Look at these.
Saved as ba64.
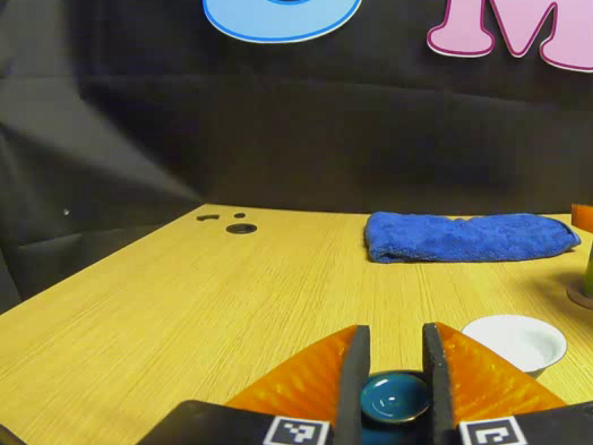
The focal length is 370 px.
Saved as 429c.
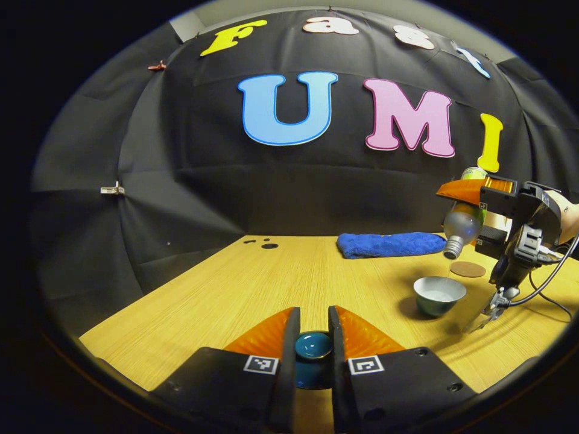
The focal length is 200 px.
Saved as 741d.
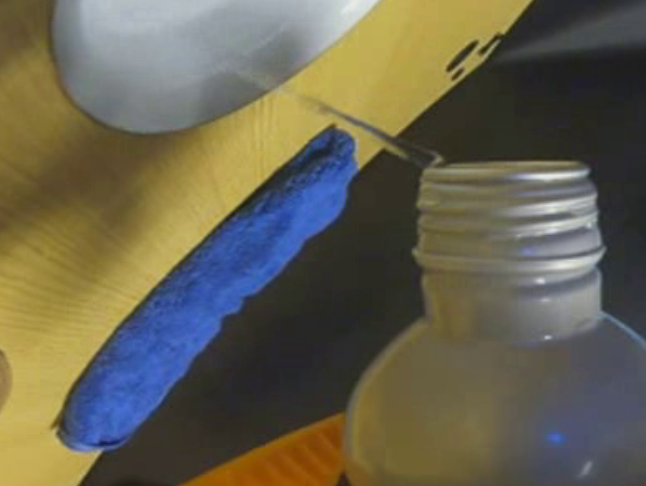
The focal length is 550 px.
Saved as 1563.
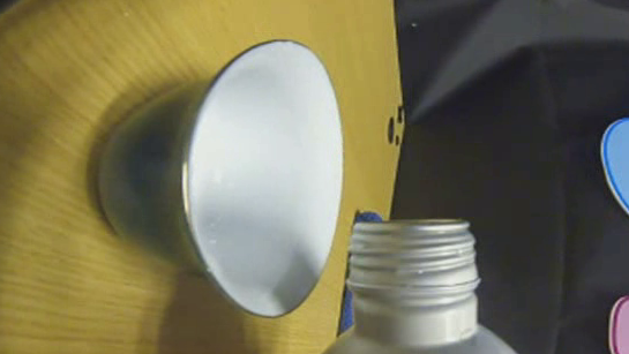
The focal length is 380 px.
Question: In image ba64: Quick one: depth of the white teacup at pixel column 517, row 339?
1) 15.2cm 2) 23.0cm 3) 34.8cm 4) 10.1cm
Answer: 2)

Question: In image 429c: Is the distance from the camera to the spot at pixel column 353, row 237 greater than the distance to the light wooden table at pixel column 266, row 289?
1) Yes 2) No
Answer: 1)

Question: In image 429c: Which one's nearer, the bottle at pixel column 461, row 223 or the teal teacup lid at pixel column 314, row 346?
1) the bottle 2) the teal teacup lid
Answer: 2)

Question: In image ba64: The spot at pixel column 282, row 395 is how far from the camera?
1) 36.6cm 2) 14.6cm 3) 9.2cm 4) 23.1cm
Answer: 3)

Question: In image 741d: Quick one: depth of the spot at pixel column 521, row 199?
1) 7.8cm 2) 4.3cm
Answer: 1)

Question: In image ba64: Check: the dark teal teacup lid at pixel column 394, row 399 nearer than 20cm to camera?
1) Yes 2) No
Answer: 1)

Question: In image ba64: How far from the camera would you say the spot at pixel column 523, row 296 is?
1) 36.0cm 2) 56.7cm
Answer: 1)

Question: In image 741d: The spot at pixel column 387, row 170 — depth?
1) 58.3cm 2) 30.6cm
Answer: 1)

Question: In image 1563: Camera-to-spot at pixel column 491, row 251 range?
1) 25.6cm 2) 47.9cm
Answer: 2)

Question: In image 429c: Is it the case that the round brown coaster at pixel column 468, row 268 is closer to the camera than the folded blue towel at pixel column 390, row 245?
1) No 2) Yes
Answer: 2)

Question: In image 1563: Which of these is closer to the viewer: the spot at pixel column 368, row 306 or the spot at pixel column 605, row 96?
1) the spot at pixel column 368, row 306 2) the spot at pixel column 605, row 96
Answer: 1)

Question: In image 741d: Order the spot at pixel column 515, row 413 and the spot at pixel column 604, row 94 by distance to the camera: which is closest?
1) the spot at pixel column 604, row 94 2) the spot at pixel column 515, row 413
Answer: 2)

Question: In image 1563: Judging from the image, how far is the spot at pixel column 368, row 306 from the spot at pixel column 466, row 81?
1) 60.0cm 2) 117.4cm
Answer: 1)

